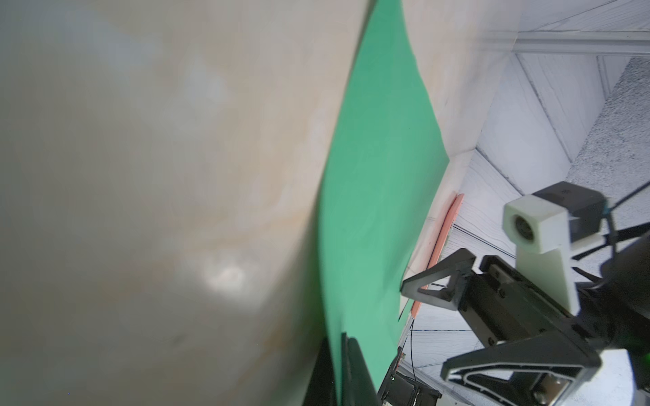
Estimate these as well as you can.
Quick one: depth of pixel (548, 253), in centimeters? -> approximately 15.0cm
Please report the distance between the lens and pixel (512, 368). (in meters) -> approximately 0.140m
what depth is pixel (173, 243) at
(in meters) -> approximately 0.033m
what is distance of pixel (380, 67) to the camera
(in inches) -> approximately 2.4in
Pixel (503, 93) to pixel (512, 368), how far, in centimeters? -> approximately 62.5cm
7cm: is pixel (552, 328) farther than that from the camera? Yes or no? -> yes
